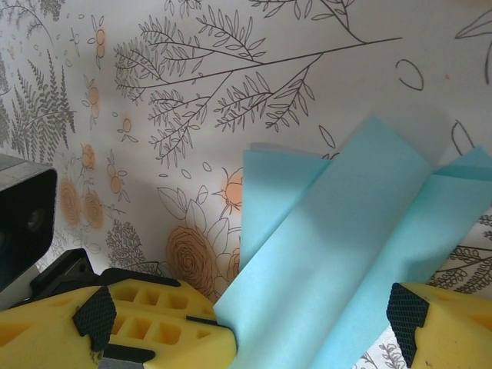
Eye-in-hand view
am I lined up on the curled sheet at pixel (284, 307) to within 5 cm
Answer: yes
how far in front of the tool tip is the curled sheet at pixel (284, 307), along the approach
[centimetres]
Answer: 1.6
